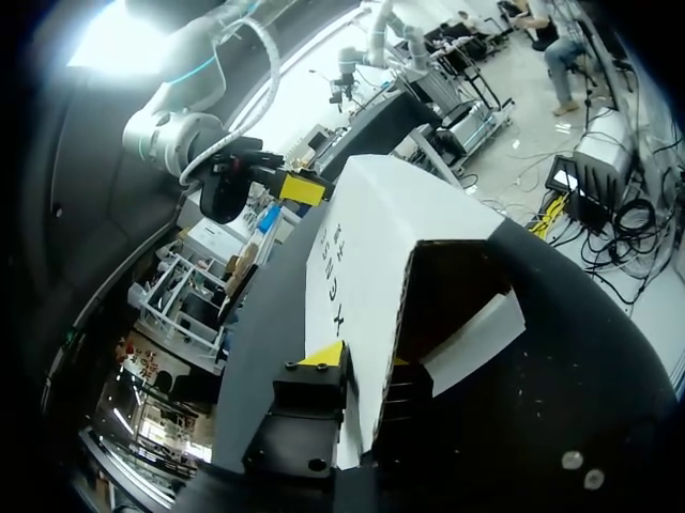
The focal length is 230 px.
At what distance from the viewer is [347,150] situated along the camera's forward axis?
1.004 metres

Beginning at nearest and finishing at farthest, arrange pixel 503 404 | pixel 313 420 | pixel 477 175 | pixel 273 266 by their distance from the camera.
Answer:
1. pixel 313 420
2. pixel 503 404
3. pixel 273 266
4. pixel 477 175

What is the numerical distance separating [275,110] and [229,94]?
42.47 inches

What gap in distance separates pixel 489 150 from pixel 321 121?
12.220 ft

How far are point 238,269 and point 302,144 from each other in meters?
3.573

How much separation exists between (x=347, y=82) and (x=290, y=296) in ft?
4.280

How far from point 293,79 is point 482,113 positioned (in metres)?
4.055

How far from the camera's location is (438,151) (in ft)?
4.978

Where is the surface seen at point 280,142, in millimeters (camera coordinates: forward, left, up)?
(4042, 1488, 2543)

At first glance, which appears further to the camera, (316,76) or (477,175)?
(316,76)

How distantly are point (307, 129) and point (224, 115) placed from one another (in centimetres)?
180.7

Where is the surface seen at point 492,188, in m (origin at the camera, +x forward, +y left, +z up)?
(1.118, -0.848, 0.459)

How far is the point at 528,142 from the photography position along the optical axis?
997 millimetres

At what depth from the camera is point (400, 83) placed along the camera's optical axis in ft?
8.495

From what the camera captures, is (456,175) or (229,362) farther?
(456,175)

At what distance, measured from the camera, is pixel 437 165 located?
47.61 inches

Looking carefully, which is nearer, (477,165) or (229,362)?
(229,362)

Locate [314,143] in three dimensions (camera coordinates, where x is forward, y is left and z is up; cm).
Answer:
(393.4, 75.1, 237.4)

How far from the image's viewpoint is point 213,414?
2.927m

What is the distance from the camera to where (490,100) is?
147.8 cm

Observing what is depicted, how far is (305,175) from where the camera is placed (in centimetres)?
20.2

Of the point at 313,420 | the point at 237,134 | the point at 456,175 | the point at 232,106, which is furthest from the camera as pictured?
the point at 232,106

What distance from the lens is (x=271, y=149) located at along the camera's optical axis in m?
4.082
